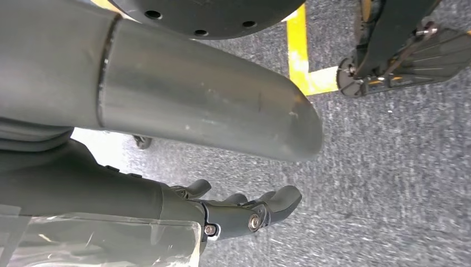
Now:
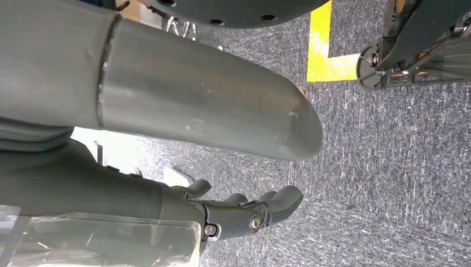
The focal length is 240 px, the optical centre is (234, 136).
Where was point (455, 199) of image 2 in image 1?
[447, 195]
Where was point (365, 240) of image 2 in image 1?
[367, 248]
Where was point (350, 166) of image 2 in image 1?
[343, 174]
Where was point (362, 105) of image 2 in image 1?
[346, 114]
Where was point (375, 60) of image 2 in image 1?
[352, 70]
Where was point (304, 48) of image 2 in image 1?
[285, 66]
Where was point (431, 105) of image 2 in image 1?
[410, 107]
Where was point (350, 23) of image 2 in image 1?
[325, 39]
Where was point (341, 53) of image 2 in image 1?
[320, 67]
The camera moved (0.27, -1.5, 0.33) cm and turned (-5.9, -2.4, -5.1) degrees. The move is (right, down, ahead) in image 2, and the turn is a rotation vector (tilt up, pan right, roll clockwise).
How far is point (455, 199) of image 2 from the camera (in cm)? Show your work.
In image 1: (447, 195)
Lens distortion: small
With the camera's turn undone = (447, 195) rotated by (5.9, 2.4, 5.1) degrees = (455, 190)
Shift in y = 190 - 199 = -9 px, too small to triangulate
Depth: about 44.2 cm
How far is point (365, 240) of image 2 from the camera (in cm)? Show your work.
In image 1: (367, 248)
Lens distortion: small
With the camera's turn undone = (367, 248) rotated by (5.9, 2.4, 5.1) degrees = (365, 233)
Shift in y = 233 - 240 = -7 px, too small to triangulate
Depth: about 57.0 cm
